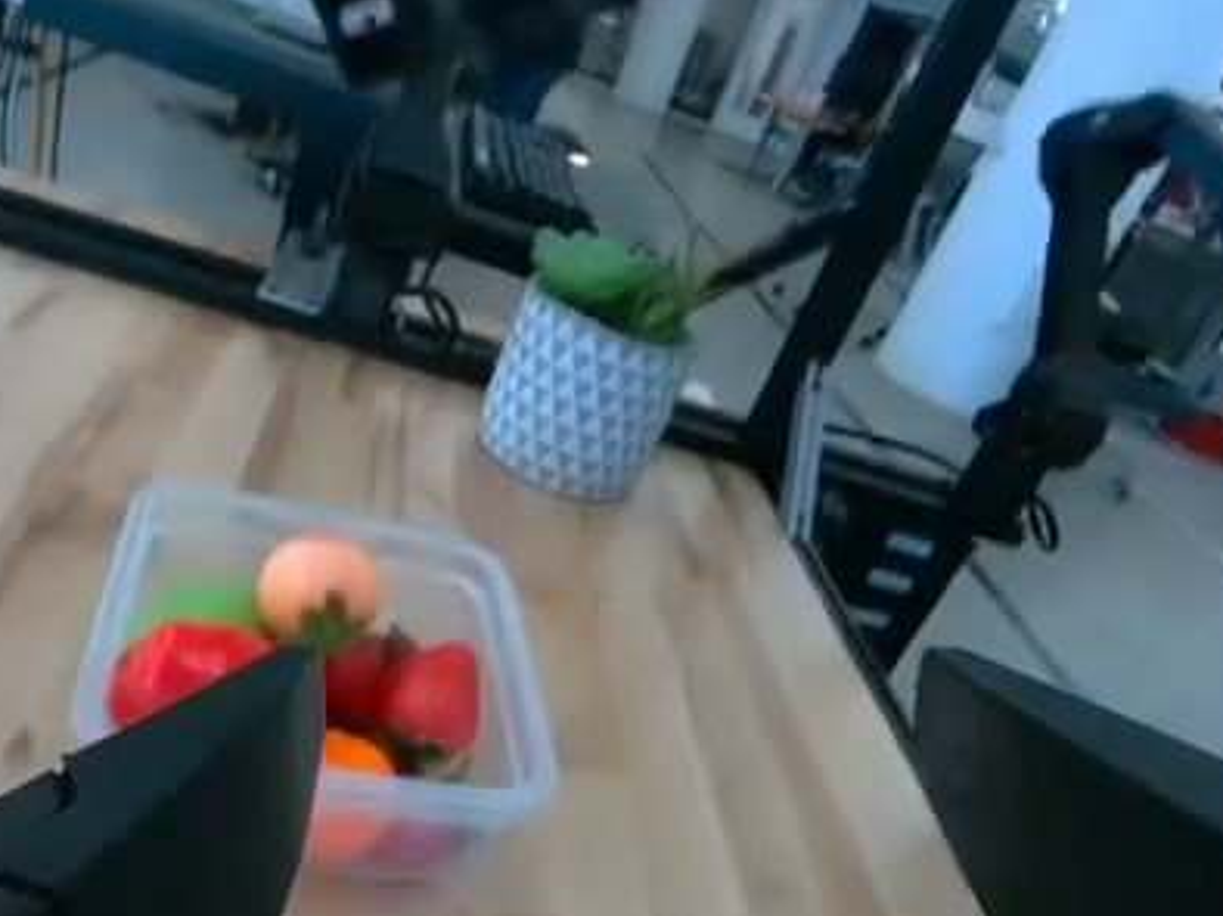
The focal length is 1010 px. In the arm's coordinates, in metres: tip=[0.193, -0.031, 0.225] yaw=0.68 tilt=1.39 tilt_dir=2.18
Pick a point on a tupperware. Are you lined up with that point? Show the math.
Tupperware: at (501, 780)
Going straight down, the gripper lands: below the picture
Offset right in the picture ≈ 0.046 m
Offset up in the picture ≈ 0.189 m
Picture right, in the arm's axes = (cos(yaw), sin(yaw)) = (cos(0.68), sin(0.68)) = (0.778, 0.629)
Picture up, in the arm's axes = (-sin(yaw), cos(yaw)) = (-0.629, 0.778)
Move = offset right * picture right + offset up * picture up = 0.046 * (0.778, 0.629) + 0.189 * (-0.629, 0.778) = (-0.083, 0.176) m
New position = tip + move = (0.193, -0.031) + (-0.083, 0.176) = (0.110, 0.145) m
Length of the move = sqrt((-0.083)^2 + 0.176^2) = 0.195 m
Lined up (within 0.02 m)? 0.195 >= 0.02, so no
